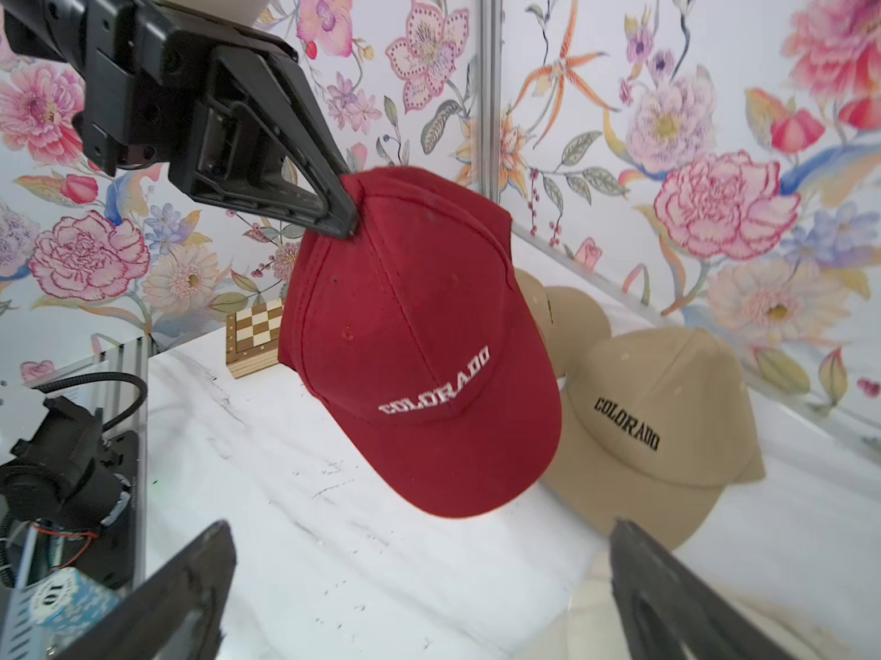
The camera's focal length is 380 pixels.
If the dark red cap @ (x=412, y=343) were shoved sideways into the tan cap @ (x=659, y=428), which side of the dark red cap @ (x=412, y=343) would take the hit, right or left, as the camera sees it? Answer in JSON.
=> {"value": "right"}
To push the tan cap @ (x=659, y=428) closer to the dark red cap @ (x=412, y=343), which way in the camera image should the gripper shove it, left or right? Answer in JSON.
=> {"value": "left"}
